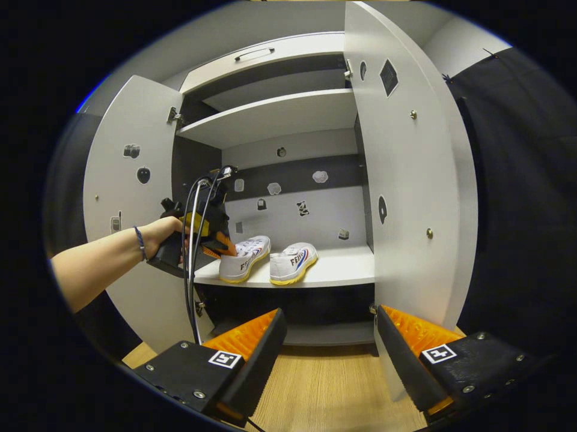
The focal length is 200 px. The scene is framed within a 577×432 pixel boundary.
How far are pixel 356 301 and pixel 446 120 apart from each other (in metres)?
0.617

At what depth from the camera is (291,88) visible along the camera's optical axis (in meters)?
0.508

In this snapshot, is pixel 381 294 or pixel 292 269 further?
pixel 292 269

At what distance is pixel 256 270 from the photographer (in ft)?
1.539

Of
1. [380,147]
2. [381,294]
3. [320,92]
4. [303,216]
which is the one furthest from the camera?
[303,216]

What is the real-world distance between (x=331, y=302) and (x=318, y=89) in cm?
82.4

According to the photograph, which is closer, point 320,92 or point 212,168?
point 320,92

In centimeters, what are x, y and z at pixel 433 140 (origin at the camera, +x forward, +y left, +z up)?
(8.2, -8.4, 5.4)

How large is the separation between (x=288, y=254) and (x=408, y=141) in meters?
0.364

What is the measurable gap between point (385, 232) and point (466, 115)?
1.002 meters

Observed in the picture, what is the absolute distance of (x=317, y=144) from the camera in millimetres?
578

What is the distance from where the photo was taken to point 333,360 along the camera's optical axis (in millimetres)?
399

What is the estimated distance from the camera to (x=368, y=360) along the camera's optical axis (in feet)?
1.187

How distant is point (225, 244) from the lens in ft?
1.332

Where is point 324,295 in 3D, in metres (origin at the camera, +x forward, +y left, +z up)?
(0.612, -0.118, -0.320)

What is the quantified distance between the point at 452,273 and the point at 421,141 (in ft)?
0.332

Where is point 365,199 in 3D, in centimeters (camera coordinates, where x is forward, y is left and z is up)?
(51.5, -21.9, 5.5)

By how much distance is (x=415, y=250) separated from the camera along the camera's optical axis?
131mm

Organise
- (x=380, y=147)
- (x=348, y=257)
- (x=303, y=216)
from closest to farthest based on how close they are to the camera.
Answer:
1. (x=380, y=147)
2. (x=348, y=257)
3. (x=303, y=216)

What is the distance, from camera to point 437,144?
0.255 feet

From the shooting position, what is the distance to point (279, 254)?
0.366m

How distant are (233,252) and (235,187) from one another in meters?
0.318

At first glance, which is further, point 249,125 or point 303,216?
point 303,216
